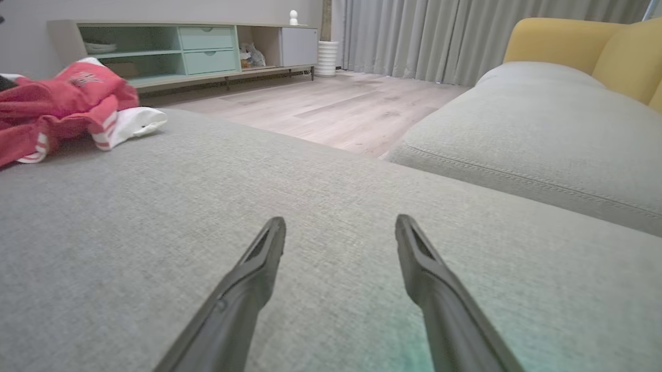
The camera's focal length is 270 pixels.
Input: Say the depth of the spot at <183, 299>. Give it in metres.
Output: 0.11 meters
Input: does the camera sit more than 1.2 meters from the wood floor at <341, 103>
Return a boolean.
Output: true
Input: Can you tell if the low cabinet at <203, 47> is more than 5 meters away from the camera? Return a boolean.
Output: false
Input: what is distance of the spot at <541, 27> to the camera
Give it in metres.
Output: 2.02 meters
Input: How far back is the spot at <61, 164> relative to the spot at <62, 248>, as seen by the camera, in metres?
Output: 0.09 meters
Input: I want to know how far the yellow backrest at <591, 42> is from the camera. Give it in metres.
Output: 1.82 meters
